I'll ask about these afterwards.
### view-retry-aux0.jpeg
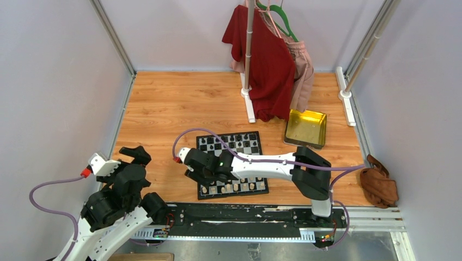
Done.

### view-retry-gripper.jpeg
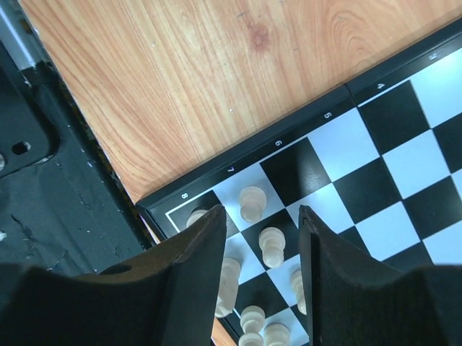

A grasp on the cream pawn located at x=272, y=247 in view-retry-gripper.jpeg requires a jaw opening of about 1.5 cm.
